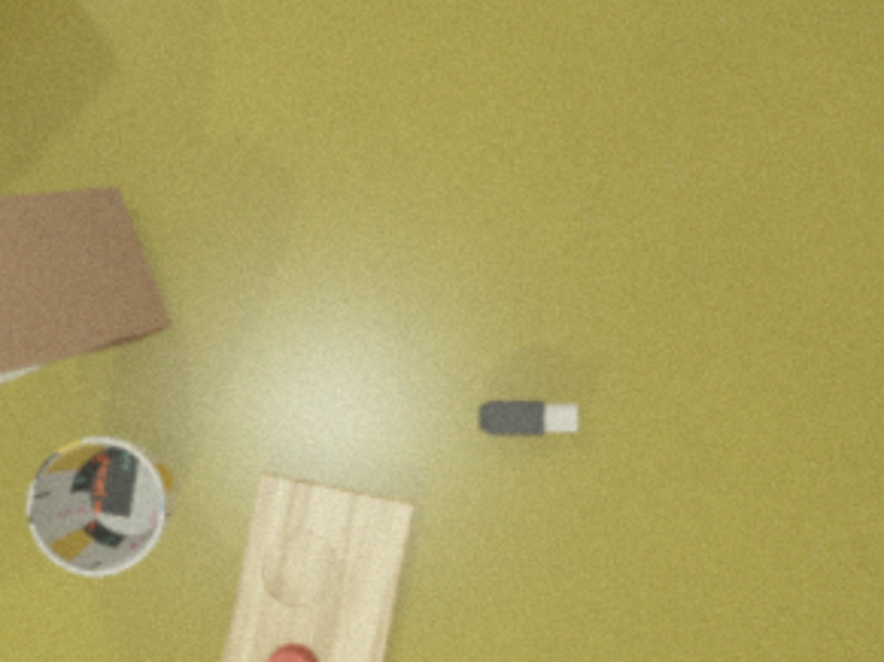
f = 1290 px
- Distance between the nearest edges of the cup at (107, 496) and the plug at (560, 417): 14 cm
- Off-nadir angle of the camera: 2 deg
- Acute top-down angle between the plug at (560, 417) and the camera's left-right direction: 0 deg
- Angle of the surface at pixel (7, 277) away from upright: 29 deg
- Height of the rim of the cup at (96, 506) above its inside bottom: 6 cm
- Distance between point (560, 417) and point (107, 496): 21 cm
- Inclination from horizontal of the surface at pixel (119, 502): 0 deg
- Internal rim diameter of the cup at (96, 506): 5 cm
